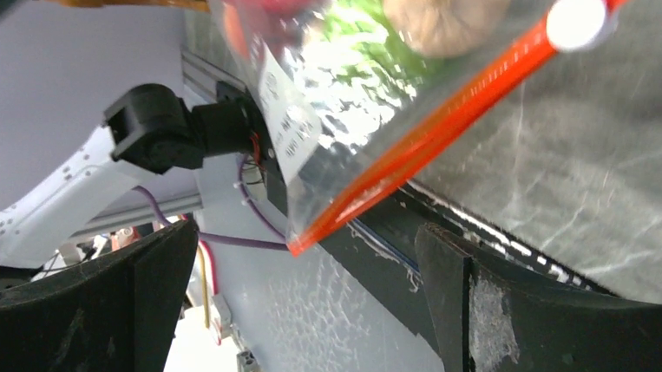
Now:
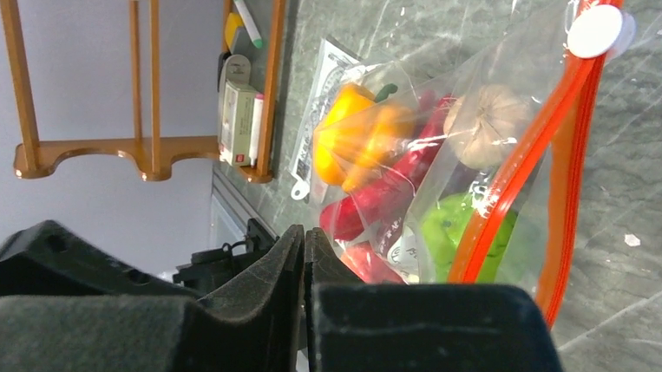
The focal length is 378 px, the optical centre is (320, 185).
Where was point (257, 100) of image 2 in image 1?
out of view
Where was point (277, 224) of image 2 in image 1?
[244, 70]
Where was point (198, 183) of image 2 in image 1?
[163, 73]
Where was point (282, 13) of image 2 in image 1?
out of view
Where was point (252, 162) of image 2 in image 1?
out of view
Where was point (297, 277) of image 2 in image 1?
on the gripper
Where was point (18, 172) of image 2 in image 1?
out of view
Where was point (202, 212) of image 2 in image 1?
hidden
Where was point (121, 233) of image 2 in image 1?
[83, 131]
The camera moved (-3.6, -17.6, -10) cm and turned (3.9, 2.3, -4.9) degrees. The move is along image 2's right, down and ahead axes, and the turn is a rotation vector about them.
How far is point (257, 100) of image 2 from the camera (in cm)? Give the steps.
Same point in image 1: out of view, so can't triangulate
Depth ≈ 51.2 cm
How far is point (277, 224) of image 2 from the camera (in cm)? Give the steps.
Same point in image 1: (244, 70)
Lens distortion: small
Corrected for the turn = (244, 70) rotated by (-3.9, -2.3, 4.9) degrees = (239, 90)
Parallax in y = 90 - 224 = -134 px
Pixels from centre = 90 - 185 = -95 px
Depth = (focal length * move down - pixels from centre * move ahead) / parallax = (378 * (-17.6) - (-95) * (-10)) / (-134) = (-6652.8 - 950) / (-134) = -7602.8 / (-134) = 56.7 cm
